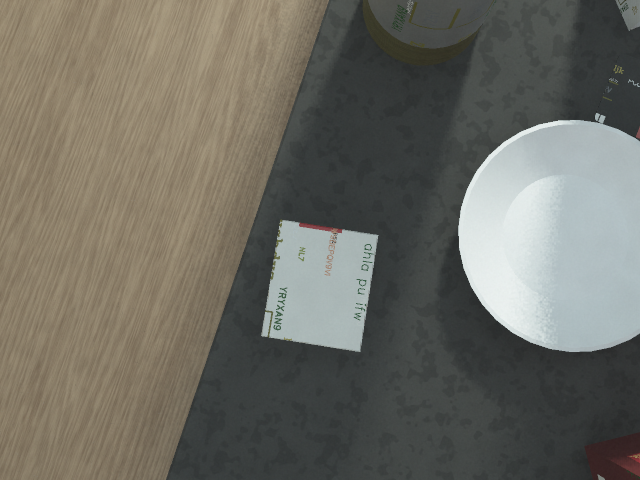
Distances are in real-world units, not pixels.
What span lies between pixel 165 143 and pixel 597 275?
0.983 meters

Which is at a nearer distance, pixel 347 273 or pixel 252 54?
pixel 347 273

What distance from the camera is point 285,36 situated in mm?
1418

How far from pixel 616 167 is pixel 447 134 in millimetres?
120

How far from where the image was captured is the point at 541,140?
1.813 ft

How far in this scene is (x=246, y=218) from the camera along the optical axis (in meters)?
1.394

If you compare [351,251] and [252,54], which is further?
[252,54]

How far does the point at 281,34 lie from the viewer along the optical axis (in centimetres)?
141.8

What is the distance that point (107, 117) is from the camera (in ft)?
4.613

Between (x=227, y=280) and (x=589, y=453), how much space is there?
2.987ft

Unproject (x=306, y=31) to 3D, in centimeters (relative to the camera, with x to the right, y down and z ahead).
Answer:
(-2.4, -37.2, 141.9)

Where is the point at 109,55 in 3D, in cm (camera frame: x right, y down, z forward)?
(-37.4, -32.8, 141.4)

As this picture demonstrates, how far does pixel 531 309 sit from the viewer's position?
1.812 feet

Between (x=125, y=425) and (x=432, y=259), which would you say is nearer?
(x=432, y=259)

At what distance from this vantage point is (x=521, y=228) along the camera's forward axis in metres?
0.563

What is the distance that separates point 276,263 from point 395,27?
0.174 meters

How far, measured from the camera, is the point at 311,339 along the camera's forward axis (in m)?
0.532

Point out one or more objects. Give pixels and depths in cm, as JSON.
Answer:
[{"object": "plate", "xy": [558, 235], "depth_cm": 56.3}]
